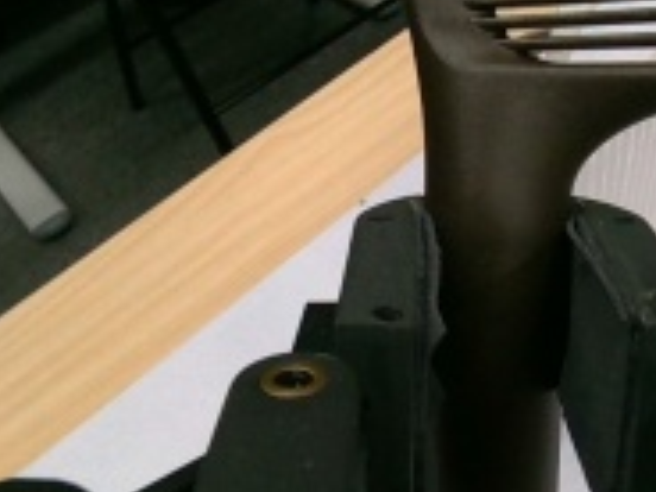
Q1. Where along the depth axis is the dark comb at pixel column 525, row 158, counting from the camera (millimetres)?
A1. ~92 mm

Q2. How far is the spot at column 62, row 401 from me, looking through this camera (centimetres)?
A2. ~33.4 cm

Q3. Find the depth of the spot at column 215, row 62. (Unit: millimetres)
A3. ~1550 mm

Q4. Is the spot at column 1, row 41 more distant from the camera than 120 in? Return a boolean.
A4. false

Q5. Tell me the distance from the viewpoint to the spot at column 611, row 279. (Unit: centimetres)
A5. ~8.1 cm

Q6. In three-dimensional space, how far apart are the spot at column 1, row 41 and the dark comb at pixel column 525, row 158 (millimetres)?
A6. ~1903 mm

